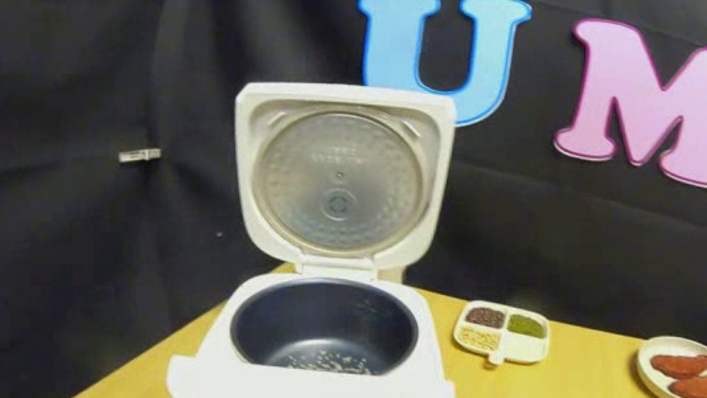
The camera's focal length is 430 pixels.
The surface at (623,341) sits 615 millimeters from the camera.
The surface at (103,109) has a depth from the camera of 816 millimeters.
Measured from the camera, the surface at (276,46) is 860 millimeters away.
